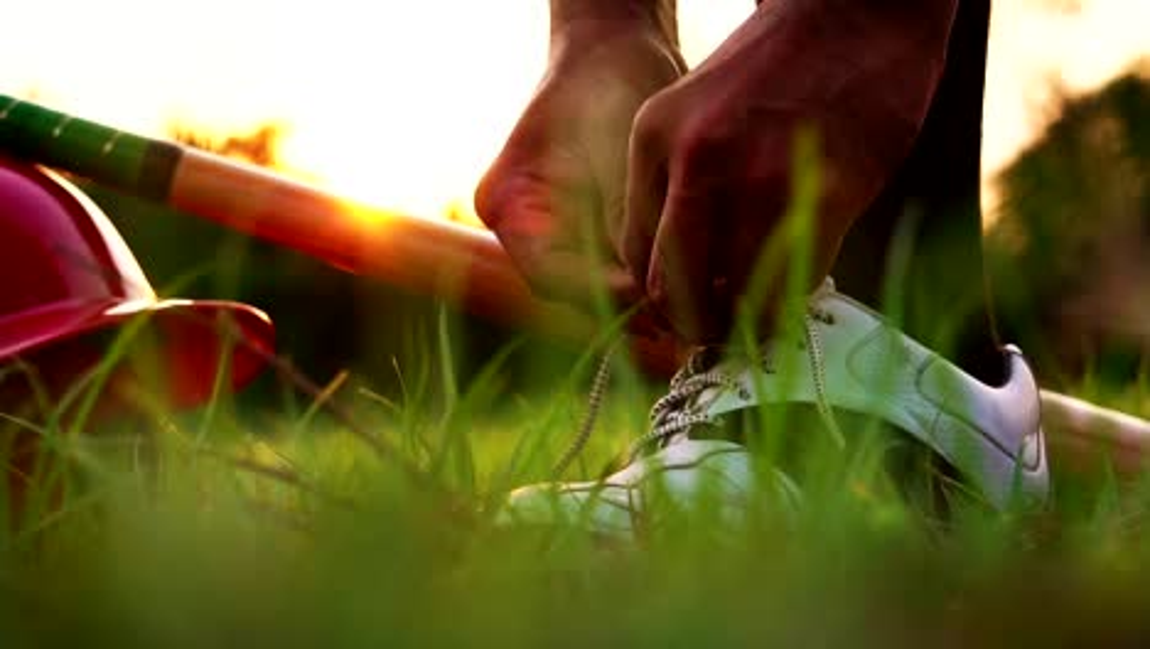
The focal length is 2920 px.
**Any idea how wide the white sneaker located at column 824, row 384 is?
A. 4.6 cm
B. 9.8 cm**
B

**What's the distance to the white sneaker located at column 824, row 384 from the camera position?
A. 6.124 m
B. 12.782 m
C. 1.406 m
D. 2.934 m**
C

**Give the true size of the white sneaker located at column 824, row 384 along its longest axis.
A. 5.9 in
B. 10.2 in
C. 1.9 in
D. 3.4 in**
B

